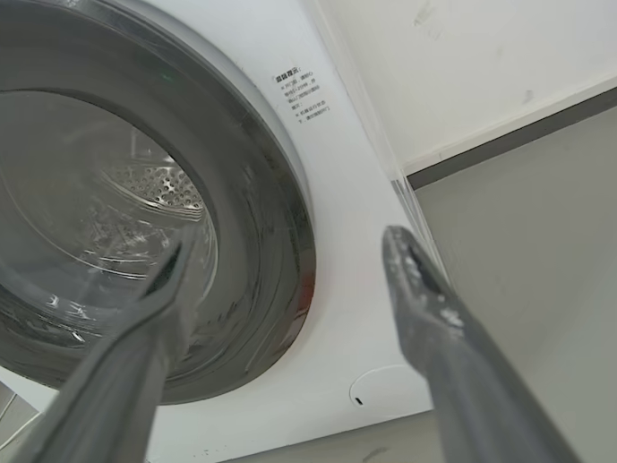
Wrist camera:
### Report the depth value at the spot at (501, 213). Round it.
92 cm

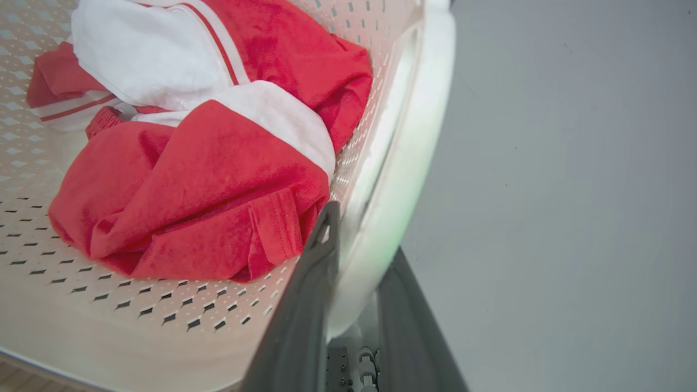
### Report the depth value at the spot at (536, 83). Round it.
35 cm

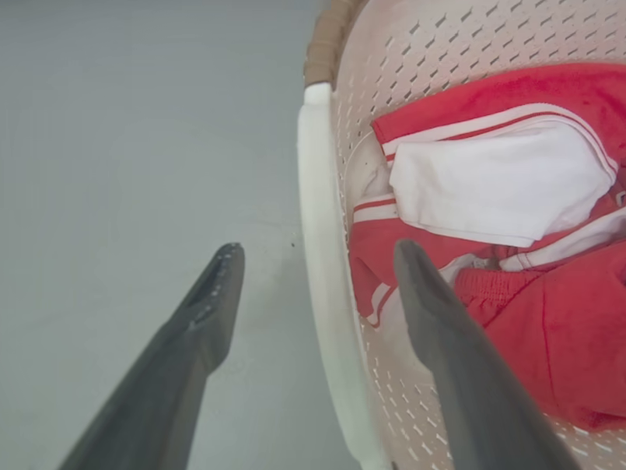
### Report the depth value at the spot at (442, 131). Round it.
25 cm

